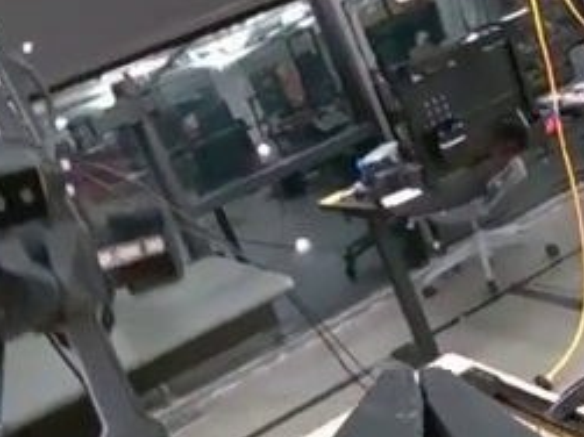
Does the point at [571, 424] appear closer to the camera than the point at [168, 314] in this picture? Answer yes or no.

yes

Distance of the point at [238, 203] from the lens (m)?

3.93 metres

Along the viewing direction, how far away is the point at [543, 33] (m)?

2.58 metres

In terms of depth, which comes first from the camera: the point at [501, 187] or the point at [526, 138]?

the point at [526, 138]

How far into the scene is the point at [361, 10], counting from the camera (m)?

3.98 metres

